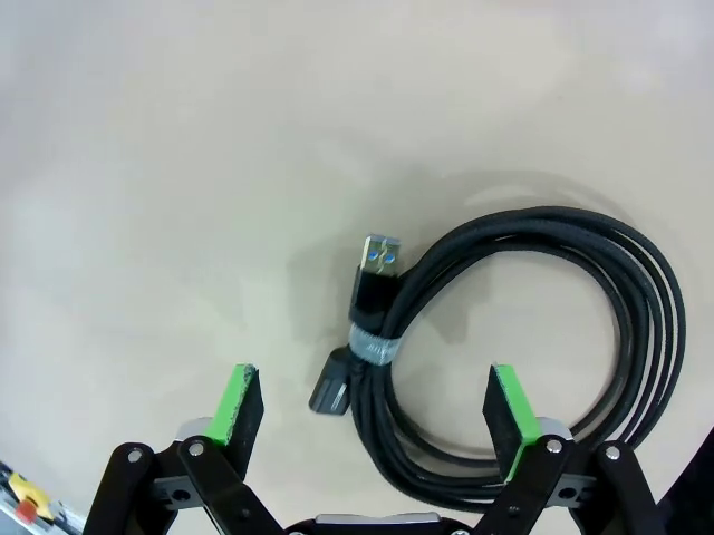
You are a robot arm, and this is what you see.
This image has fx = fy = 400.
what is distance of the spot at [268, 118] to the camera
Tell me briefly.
The camera is 5.8 inches from the spot at [268, 118].
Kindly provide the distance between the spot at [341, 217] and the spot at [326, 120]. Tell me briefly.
They're about 1.5 inches apart.
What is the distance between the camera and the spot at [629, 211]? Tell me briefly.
About 5.6 inches.
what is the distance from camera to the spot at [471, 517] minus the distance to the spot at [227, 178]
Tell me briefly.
1.7 inches more distance.
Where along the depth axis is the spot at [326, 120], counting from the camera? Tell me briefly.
The spot at [326, 120] sits about 5.8 inches away.
